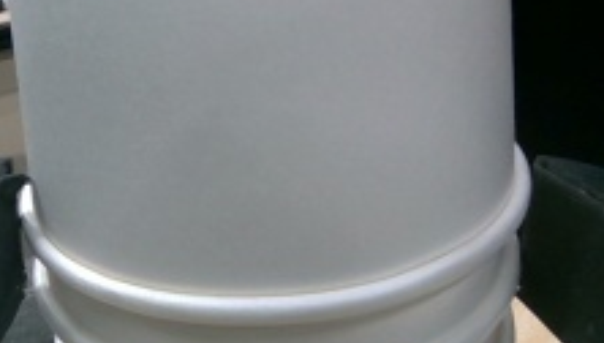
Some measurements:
- The point at (428, 159): less than 10 cm from camera? Answer yes or no.
- yes
- Tell me if the point at (77, 142) is beyond 8 cm from the camera. Answer yes or no.
- no
- I want to know how far the point at (270, 72) is from the camera. Measure in centimeters.
- about 5.5 cm
- depth of the point at (107, 213)
Measure in centimeters.
- about 6.2 cm
- Depth estimate for the point at (453, 102), please. Measure in centimeters.
- about 6.4 cm
- Tell me how far into the scene the point at (417, 202) sits, measured from the camera. Measure in centimeters.
- about 6.4 cm
